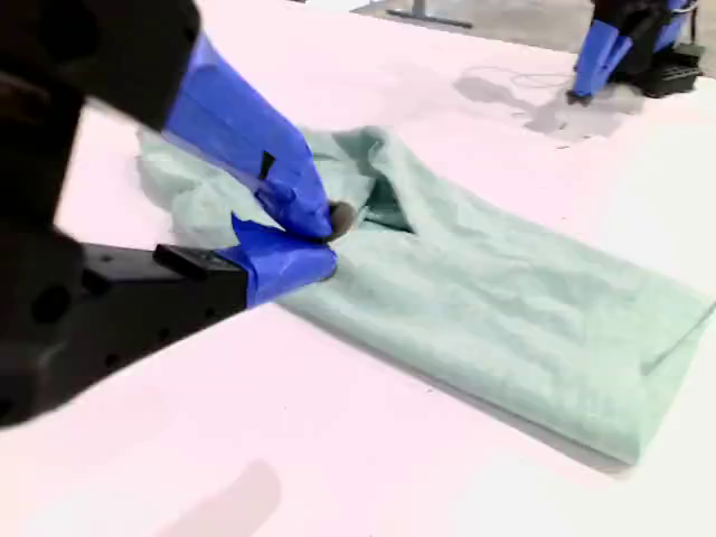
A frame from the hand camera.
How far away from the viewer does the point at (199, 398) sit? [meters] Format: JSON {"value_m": 0.169}
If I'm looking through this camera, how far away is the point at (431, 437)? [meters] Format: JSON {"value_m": 0.159}
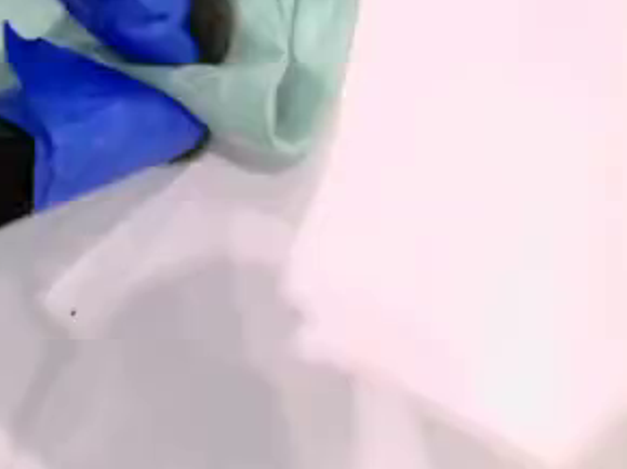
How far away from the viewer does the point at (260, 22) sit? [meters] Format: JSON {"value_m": 0.122}
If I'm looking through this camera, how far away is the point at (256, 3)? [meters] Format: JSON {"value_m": 0.122}
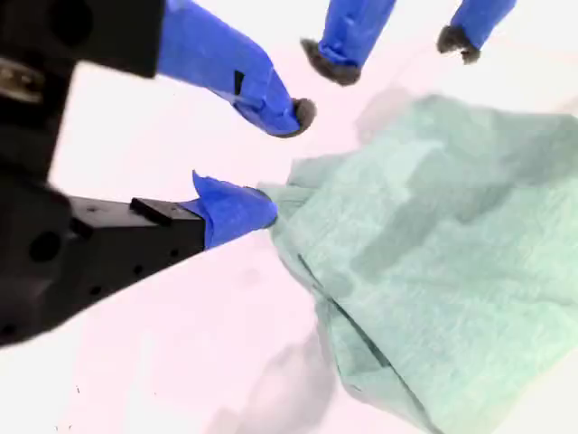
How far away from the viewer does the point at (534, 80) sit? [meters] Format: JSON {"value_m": 0.213}
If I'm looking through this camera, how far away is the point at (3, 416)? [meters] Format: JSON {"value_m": 0.323}
